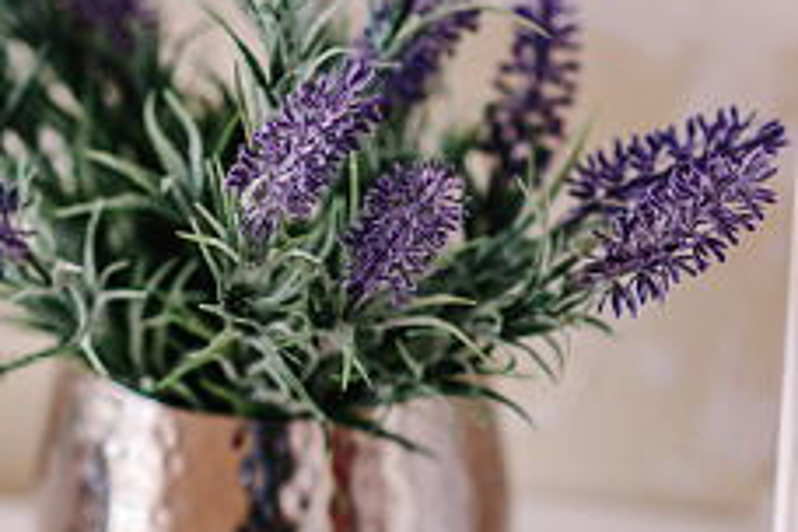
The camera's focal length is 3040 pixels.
[request] Determine the length of the vase rim at (260, 421).
1: 18.0 cm
2: 10.6 cm
[reply] 2
[request] Report the depth value at the vase rim at (260, 421).
1: 331.4 cm
2: 154.1 cm
3: 712.4 cm
4: 71.7 cm
[reply] 4
